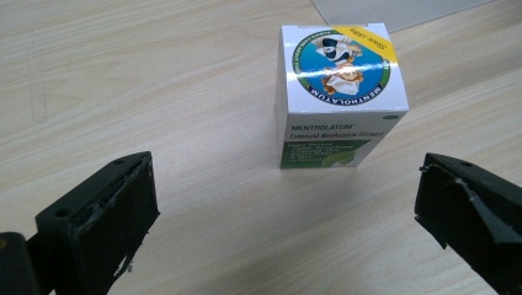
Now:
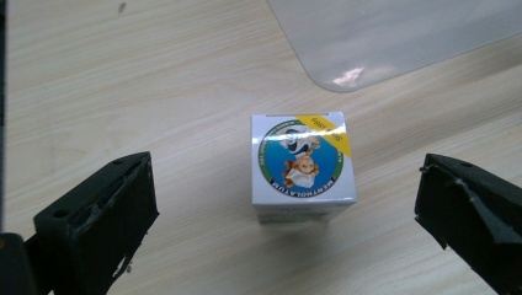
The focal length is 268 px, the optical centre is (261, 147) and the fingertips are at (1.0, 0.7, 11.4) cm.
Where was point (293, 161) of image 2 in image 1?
[333, 68]
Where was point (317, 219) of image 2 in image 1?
[346, 160]
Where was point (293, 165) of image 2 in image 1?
[333, 72]
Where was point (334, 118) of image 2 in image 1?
[375, 29]
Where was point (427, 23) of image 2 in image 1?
out of view
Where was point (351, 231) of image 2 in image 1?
[383, 176]
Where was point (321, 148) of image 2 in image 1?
[364, 55]
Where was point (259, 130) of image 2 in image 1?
[291, 39]
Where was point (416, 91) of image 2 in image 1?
[442, 38]
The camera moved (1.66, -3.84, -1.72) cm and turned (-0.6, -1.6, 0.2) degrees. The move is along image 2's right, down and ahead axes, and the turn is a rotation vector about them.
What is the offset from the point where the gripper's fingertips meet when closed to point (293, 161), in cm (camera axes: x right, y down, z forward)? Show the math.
Match in image 1: (333, 68)
Lens distortion: small
Without the rotation = (333, 68) rotated by (0.6, 1.6, -0.2) degrees = (341, 64)
Parallax in y = 64 − 161 = -97 px
Pixels from centre = 64 − 147 = -83 px
Depth = (focal length × move down − pixels from centre × move ahead) / parallax = (268 × (-3.84) − (-83) × (-1.72)) / (-97) = (-1029.12 − 142.76) / (-97) = -1171.88 / (-97) = 12.1 cm
Right of the camera = (x − centre x) × depth / focal length = (293 − 261) × 12.1 / 268 = 1.4 cm
Down from the camera = (y − centre y) × depth / focal length = (161 − 147) × 12.1 / 268 = 0.6 cm
Offset = (right, down, depth) − fingertips = (1.4, 0.6, 12.1) − (1.0, 0.7, 11.4) = (0.4, -0.1, 0.7) cm
If I closed now, would that point be between the fingertips? maybe
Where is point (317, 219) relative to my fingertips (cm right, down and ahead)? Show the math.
Match in image 1: (346, 160)
Lens distortion: small
Without the rotation = (346, 160) rotated by (0.6, 1.6, -0.2) degrees = (354, 157)
Parallax in y = 157 − 219 = -62 px
Pixels from centre = 157 − 147 = 10 px
Depth = (focal length × move down − pixels from centre × move ahead) / parallax = (268 × (-3.84) − 10 × (-1.72)) / (-62) = (-1029.12 − (-17.2)) / (-62) = -1011.92 / (-62) = 16.3 cm
Right of the camera = (x − centre x) × depth / focal length = (317 − 261) × 16.3 / 268 = 3.4 cm
Down from the camera = (y − centre y) × depth / focal length = (219 − 147) × 16.3 / 268 = 4.4 cm
Offset = (right, down, depth) − fingertips = (3.4, 4.4, 16.3) − (1.0, 0.7, 11.4) = (2.4, 3.7, 4.9) cm
If I closed now, would that point be between the fingertips? no
